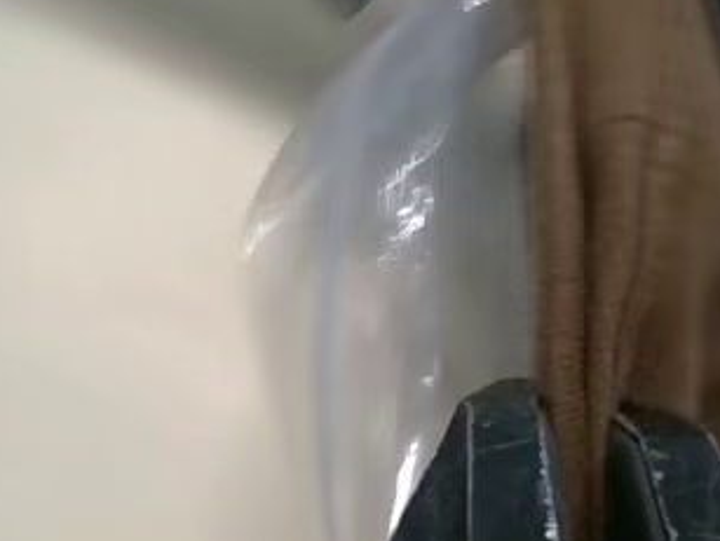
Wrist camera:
Query: The point at (144,331) further away than the point at (578,453)?
Result: yep
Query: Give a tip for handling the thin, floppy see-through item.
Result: Grip it gently by an edge so it doesn't tear or slip.
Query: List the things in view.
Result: A clear plastic bag or sheet, some brown fabric, two dark gripper fingers and a pale surface are in view.
Query: I need to know if the point at (606,490) is closer than 5.9 cm to the camera.
Result: nope
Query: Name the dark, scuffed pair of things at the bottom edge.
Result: gripper fingers
Query: What depth would a depth sensor at the camera report for the point seen at (608,176)?
Result: about 10.2 cm
